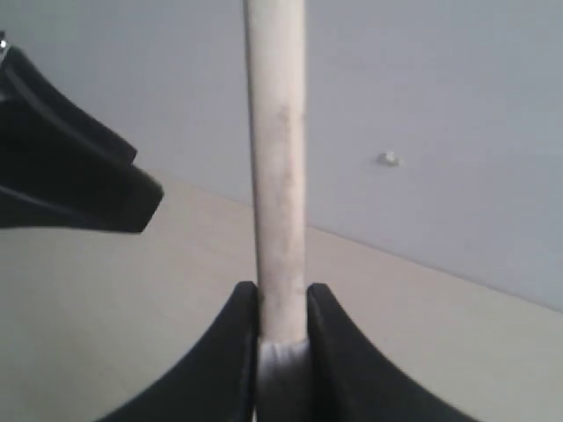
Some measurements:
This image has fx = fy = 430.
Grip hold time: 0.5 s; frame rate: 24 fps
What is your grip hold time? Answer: 0.5 s
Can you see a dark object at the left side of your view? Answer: Yes
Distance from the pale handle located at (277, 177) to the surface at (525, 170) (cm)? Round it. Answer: 35
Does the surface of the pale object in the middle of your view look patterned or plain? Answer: Mostly plain
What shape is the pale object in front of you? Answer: Long and thin, like a rod
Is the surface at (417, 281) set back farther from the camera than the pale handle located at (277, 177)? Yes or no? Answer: yes
